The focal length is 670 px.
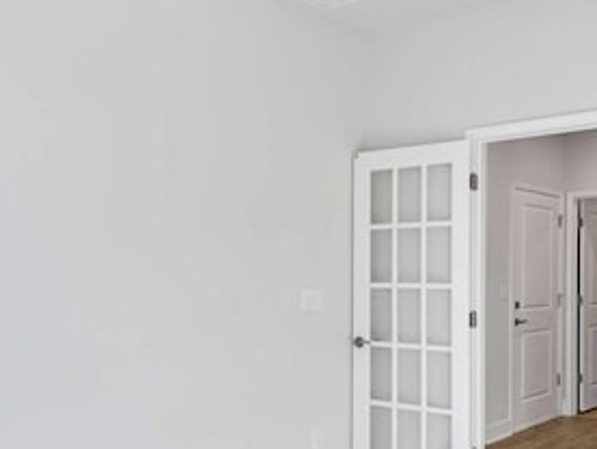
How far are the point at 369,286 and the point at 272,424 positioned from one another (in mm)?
1053

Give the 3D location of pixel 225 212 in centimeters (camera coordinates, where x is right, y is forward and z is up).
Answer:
(-37, 354, 5)

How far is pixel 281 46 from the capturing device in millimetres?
3899

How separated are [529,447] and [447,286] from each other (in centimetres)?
221

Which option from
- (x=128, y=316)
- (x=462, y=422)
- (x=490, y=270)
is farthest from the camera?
(x=490, y=270)

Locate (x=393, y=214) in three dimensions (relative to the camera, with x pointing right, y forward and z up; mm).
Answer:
(593, 4085, 51)

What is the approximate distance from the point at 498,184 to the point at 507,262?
2.20 feet

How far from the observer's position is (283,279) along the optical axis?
3807mm

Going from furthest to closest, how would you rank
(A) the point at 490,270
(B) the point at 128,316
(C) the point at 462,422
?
1. (A) the point at 490,270
2. (C) the point at 462,422
3. (B) the point at 128,316

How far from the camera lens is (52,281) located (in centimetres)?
288

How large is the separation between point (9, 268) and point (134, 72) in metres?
1.06

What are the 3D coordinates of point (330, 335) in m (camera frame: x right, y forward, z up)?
(0.21, 4.08, -0.69)

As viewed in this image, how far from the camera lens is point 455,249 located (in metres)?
3.77

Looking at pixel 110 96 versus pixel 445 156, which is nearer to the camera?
pixel 110 96

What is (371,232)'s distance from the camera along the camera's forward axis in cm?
420

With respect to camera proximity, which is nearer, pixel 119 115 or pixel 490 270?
pixel 119 115

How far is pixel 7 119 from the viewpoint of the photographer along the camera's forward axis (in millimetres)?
2806

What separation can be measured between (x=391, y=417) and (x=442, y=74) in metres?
2.11

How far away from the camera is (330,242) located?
4.12 m

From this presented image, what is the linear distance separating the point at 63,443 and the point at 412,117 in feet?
8.77

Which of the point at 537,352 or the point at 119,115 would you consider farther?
the point at 537,352

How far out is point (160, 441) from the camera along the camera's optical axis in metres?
3.18

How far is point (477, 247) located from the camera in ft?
12.3
